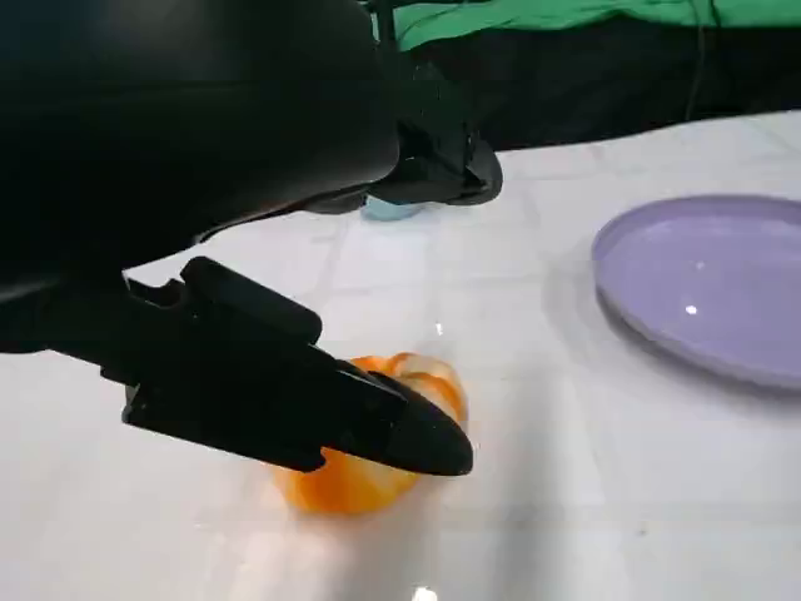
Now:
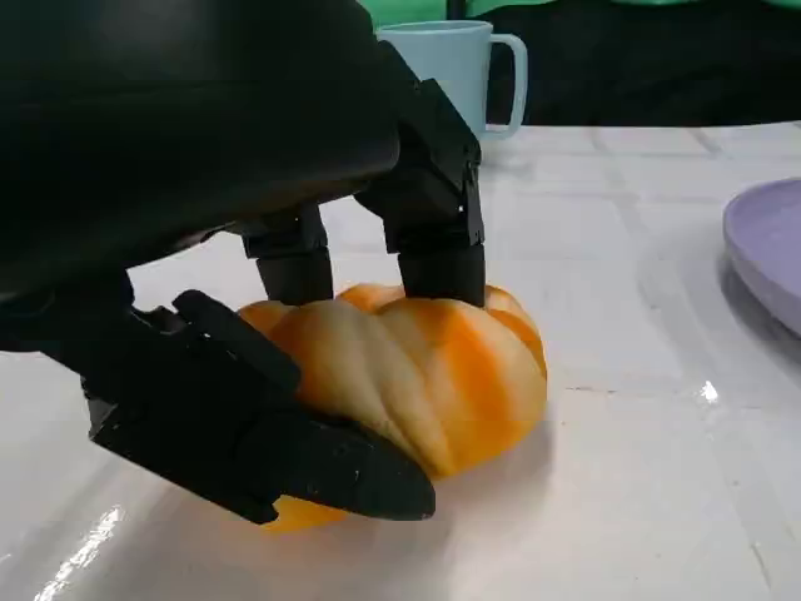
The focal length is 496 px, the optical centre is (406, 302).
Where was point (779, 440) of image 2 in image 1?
[613, 395]
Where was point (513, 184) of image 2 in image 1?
[453, 219]
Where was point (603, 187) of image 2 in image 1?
[520, 213]
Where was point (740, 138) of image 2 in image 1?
[626, 150]
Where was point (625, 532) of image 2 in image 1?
[525, 460]
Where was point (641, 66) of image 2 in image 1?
[551, 80]
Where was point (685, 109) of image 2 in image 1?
[592, 112]
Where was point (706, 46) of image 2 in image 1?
[602, 59]
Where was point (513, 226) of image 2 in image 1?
[455, 258]
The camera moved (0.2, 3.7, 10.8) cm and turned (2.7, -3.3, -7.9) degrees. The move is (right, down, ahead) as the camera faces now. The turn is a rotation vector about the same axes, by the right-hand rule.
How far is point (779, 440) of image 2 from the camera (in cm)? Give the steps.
Match in image 1: (613, 395)
Lens distortion: small
Without the rotation = (613, 395) rotated by (-2.7, 3.3, 7.9) degrees = (633, 453)
Shift in x = 633 - 779 = -146 px
Pixels from centre = 633 - 406 = 227 px
Depth = (focal length * move right - pixels from centre * move ahead) / shift = (496 * 0.2 - 227 * 10.8) / (-146) = (99.2 - 2451.6) / (-146) = -2352.4 / (-146) = 16.1 cm
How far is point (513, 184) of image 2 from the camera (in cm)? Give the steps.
Match in image 1: (453, 219)
Lens distortion: small
Without the rotation = (453, 219) rotated by (-2.7, 3.3, 7.9) degrees = (491, 251)
Shift in y = 251 - 184 = 67 px
Pixels from centre = 251 - 302 = -51 px
Depth = (focal length * move down - pixels from centre * move ahead) / shift = (496 * 3.7 - (-51) * 10.8) / 67 = (1835.2 - (-550.8)) / 67 = 2386 / 67 = 35.6 cm
